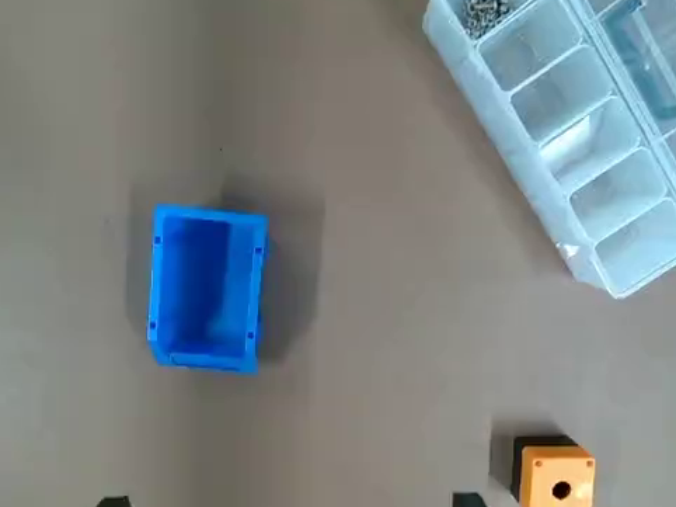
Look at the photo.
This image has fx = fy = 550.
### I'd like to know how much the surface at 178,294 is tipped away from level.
80°

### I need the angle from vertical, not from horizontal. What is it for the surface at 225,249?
89°

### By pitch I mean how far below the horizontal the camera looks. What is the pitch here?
86°

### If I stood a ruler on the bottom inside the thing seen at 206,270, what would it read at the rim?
8 cm

